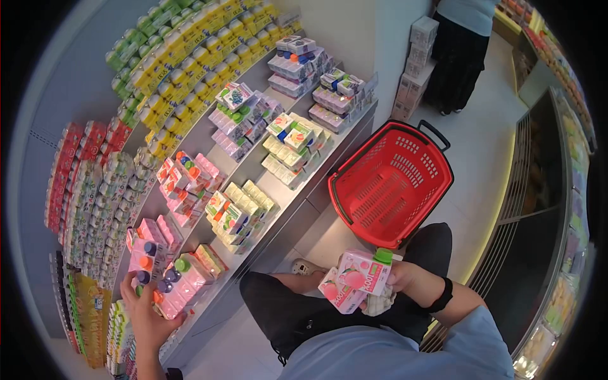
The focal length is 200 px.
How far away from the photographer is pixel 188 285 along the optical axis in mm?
289

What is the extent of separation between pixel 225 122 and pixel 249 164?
0.17 m

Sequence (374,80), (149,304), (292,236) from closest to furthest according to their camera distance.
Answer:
(149,304)
(374,80)
(292,236)

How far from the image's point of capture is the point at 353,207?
102.5 centimetres

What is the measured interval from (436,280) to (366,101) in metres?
0.64

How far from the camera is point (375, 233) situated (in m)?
0.96

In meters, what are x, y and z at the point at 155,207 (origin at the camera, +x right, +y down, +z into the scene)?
(-0.542, 0.034, 0.552)

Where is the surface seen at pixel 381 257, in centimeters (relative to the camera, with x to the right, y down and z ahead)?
(10.4, 8.1, 24.5)

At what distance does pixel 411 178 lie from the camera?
960 millimetres

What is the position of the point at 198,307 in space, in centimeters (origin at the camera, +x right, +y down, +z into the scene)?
(-42.8, 43.5, 60.5)

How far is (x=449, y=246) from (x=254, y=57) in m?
0.88

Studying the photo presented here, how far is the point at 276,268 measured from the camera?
3.386ft

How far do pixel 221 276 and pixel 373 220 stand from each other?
31.19 inches

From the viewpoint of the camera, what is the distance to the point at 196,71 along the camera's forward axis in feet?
1.32

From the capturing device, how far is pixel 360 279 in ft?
0.82

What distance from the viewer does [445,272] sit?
0.46 meters

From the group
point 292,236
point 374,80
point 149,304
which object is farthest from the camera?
point 292,236

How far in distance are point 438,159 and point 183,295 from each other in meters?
0.94

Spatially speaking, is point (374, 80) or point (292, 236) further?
point (292, 236)

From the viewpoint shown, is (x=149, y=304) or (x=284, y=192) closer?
(x=149, y=304)

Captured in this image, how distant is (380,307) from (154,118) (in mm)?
683

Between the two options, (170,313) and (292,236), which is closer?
(170,313)

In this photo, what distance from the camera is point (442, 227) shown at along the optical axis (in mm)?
529
